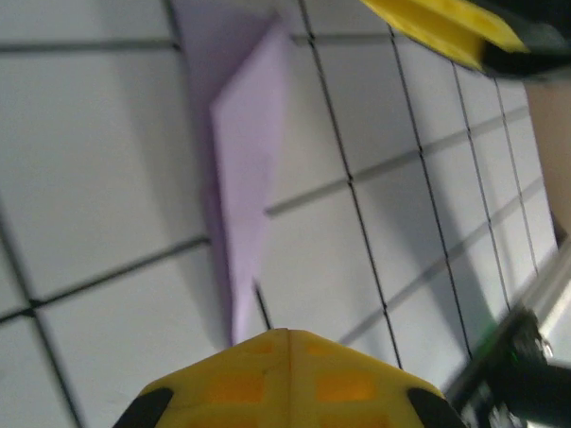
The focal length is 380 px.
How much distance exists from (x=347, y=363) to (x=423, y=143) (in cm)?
29.7

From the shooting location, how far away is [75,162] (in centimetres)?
15.8

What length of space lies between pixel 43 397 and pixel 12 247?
0.198ft

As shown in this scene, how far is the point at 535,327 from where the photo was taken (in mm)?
440

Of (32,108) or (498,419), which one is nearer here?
(32,108)

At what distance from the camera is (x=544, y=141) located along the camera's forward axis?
1.802ft

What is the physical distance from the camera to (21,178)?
14.5 centimetres

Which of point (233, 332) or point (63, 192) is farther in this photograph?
point (233, 332)

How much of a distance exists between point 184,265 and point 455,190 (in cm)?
28.2

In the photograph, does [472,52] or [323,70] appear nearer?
[472,52]

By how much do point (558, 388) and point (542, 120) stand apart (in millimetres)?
381

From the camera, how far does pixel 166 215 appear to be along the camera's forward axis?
18.1 cm

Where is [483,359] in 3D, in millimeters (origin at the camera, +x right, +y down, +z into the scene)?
(192, 141, 363)

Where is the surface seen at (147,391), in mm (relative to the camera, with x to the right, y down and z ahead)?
(-24, 31, 64)

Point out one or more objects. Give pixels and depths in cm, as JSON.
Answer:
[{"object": "plane", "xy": [249, 172], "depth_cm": 21.4}]

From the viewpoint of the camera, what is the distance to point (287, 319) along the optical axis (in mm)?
223

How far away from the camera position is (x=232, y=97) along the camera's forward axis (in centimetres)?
21.1

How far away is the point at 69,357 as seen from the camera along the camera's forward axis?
15.1 centimetres
